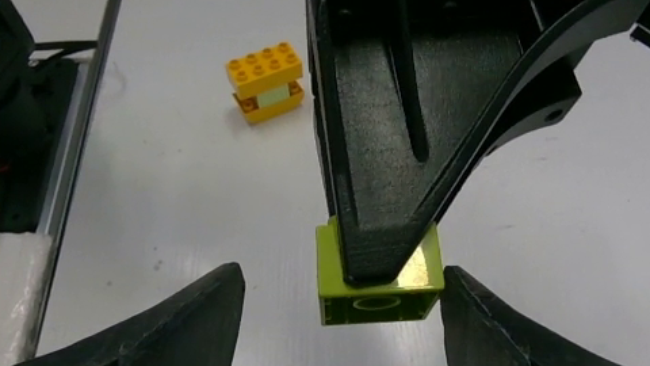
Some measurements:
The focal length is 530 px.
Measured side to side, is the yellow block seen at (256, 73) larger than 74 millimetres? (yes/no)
no

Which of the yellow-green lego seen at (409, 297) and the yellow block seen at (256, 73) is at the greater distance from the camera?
the yellow block

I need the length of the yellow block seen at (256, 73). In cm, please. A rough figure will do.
about 6 centimetres

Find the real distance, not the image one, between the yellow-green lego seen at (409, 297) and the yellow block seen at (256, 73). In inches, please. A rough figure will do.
about 15 inches

